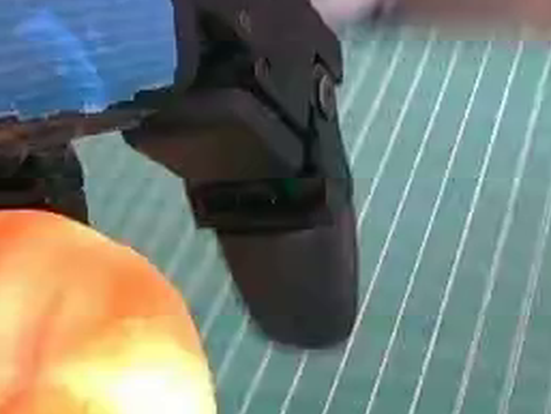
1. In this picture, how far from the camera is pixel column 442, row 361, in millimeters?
approx. 213 mm
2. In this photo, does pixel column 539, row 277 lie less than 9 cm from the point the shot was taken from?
no
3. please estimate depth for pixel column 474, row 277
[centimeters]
approx. 23.2 cm
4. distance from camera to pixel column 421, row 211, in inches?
approx. 10.0 in
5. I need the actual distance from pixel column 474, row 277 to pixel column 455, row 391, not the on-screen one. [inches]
approx. 1.5 in
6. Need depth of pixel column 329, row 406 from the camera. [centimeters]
approx. 20.8 cm
